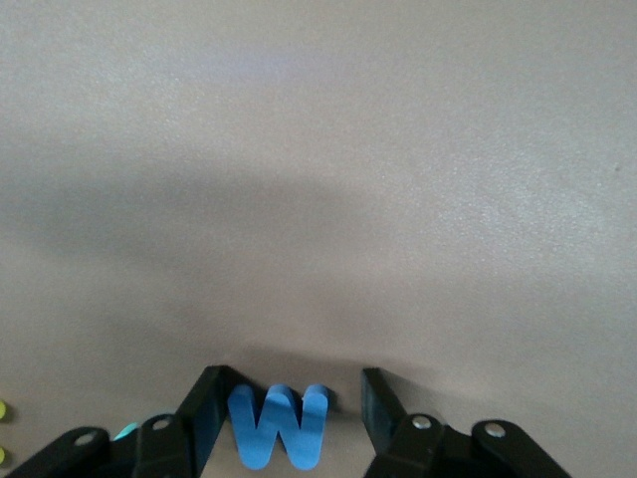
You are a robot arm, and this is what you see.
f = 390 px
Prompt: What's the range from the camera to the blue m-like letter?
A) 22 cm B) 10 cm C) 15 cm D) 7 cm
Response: C) 15 cm

